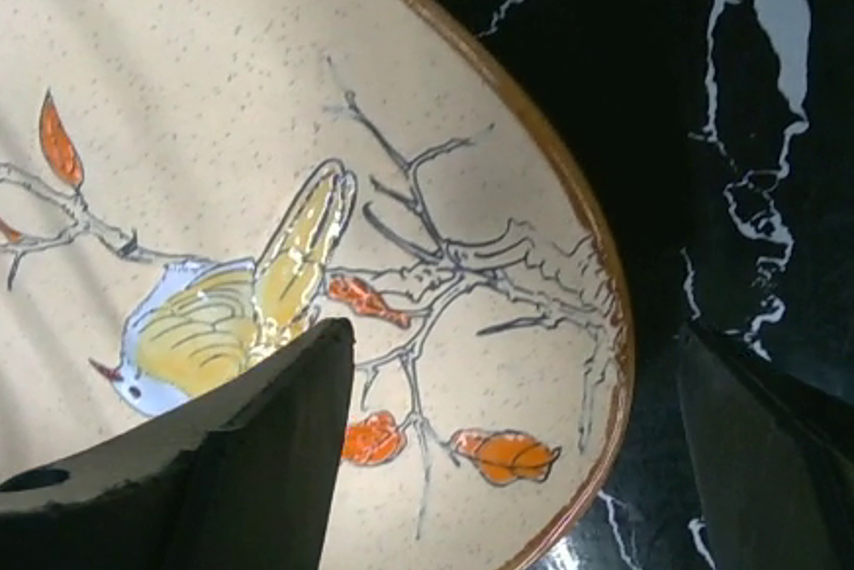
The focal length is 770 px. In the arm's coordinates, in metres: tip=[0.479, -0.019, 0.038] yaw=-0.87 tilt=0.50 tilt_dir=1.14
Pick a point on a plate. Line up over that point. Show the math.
Plate: pixel (189, 132)
Where the gripper would land: (523, 312)
Offset right in the image ≈ -0.074 m
Offset up in the image ≈ 0.033 m
Image right, in the arm's axes = (cos(yaw), sin(yaw)) = (cos(-0.87), sin(-0.87)) = (0.645, -0.764)
Image up, in the arm's axes = (-sin(yaw), cos(yaw)) = (0.764, 0.645)
Move = offset right × image right + offset up × image up = -0.074 × (0.645, -0.764) + 0.033 × (0.764, 0.645) = (-0.023, 0.078) m
New position = tip + move = (0.479, -0.019) + (-0.023, 0.078) = (0.456, 0.059) m
Length of the move = √((-0.023)² + 0.078²) = 0.081 m
Lined up to begin with (within 0.02 m)? 0.081 ≥ 0.02, so no
